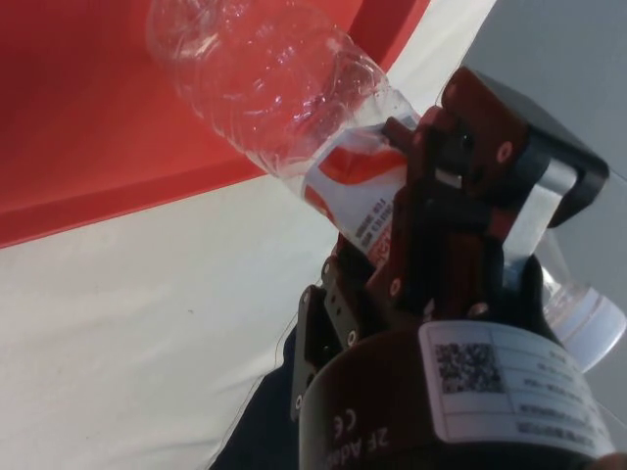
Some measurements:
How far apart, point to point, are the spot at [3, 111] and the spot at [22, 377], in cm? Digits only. 22.9
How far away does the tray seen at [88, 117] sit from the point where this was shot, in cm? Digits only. 29.2
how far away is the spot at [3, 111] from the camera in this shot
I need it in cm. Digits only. 25.2
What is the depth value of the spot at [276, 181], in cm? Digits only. 50.1
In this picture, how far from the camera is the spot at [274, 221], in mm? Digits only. 554
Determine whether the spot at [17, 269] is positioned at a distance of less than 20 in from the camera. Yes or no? Yes.
